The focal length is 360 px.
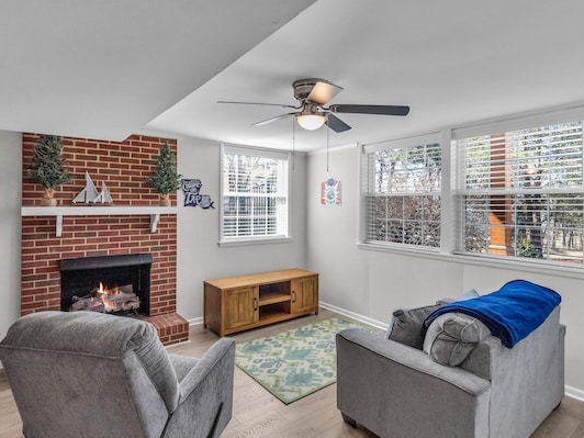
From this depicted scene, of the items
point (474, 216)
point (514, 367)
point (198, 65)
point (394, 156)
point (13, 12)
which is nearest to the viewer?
point (13, 12)

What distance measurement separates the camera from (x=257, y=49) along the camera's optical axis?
1894 millimetres

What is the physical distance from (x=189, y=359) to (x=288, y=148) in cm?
330

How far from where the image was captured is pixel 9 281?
3.16 metres

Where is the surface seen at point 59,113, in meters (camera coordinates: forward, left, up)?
(2.21, 1.44, 0.65)

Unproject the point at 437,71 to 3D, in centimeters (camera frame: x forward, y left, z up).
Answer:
(220, -89, 90)

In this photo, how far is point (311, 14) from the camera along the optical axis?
1549 millimetres

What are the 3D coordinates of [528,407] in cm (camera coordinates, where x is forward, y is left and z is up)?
(218, -144, -115)

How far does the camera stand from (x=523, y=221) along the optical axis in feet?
10.6

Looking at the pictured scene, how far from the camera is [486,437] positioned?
1794mm

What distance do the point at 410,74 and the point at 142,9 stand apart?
5.51 feet

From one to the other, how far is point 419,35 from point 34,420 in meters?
2.48

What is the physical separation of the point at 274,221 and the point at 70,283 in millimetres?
2607

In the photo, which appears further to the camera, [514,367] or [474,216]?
[474,216]

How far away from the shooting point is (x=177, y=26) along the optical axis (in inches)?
45.2

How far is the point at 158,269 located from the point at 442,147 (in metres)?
3.30

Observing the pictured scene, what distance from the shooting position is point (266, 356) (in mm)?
3456

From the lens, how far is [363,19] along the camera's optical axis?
1.58 metres

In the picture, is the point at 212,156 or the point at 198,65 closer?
the point at 198,65

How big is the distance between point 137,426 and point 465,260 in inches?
124

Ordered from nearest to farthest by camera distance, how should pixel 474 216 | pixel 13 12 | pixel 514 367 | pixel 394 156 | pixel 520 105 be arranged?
pixel 13 12 → pixel 514 367 → pixel 520 105 → pixel 474 216 → pixel 394 156

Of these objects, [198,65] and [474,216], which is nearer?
[198,65]

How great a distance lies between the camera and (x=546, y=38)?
1.78m
